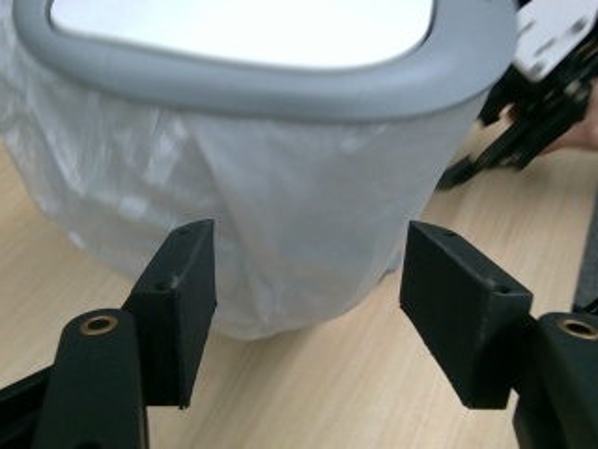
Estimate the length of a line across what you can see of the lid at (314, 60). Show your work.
True size ≈ 17.3 cm
Opposite edges: (40, 60), (511, 60)
Size in pixels = 511 − 40 = 471 px
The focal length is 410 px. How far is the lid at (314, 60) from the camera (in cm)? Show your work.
Depth = focal length × true size / size in pixels = 410 × 17.3 / 471 = 15.1 cm
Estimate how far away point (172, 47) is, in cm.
14.2
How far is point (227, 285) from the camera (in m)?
0.202
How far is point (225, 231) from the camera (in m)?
0.174
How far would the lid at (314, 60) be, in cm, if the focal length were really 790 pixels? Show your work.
Depth = focal length × true size / size in pixels = 790 × 17.3 / 471 = 29.0 cm
